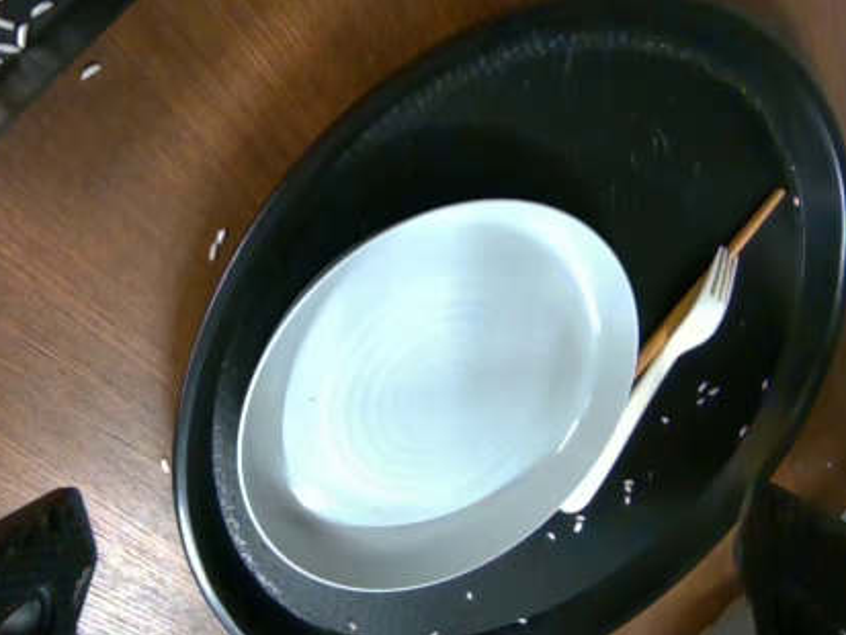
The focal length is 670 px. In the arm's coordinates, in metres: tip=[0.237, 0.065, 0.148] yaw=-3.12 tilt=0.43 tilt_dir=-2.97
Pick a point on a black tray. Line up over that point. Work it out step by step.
Black tray: pixel (615, 107)
Going straight down, the gripper lands at: (228, 218)
Offset right in the picture ~ 0.160 m
Offset up in the picture ~ 0.032 m
Picture right, in the arm's axes = (cos(yaw), sin(yaw)) = (cos(-3.12), sin(-3.12)) = (-1.000, -0.022)
Picture up, in the arm's axes = (-sin(yaw), cos(yaw)) = (0.022, -1.000)
Move = offset right * picture right + offset up * picture up = 0.160 * (-1.000, -0.022) + 0.032 * (0.022, -1.000) = (-0.159, -0.036) m
New position = tip + move = (0.237, 0.065) + (-0.159, -0.036) = (0.078, 0.029) m
Distance to move = sqrt((-0.159)**2 + (-0.036)**2) = 0.163 m
Lined up to begin with (within 0.02 m)? 0.163 >= 0.02, so no
